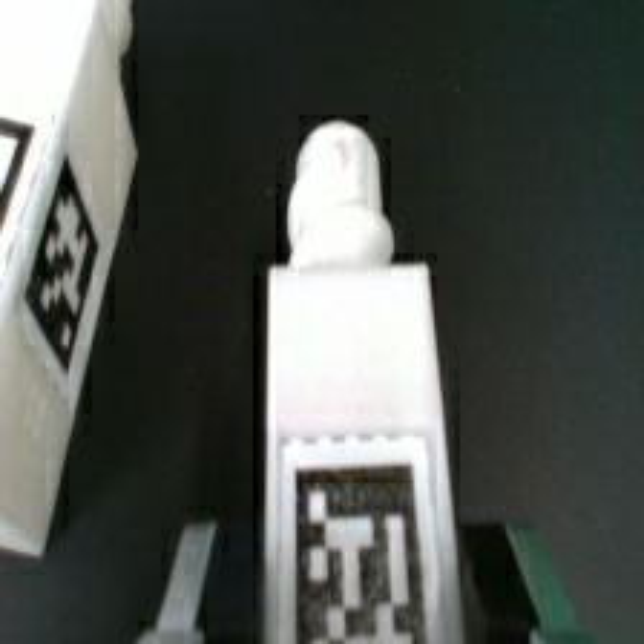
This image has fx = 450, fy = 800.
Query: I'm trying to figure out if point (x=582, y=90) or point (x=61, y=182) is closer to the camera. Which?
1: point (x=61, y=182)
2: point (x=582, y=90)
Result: 1
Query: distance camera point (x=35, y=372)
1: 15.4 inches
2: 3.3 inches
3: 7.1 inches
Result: 2
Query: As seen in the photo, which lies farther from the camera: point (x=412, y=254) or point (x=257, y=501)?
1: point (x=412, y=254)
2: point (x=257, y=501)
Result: 1
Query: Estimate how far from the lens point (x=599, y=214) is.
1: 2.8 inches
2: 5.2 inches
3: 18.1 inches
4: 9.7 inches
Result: 2
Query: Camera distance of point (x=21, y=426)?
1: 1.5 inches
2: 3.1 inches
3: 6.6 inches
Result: 2
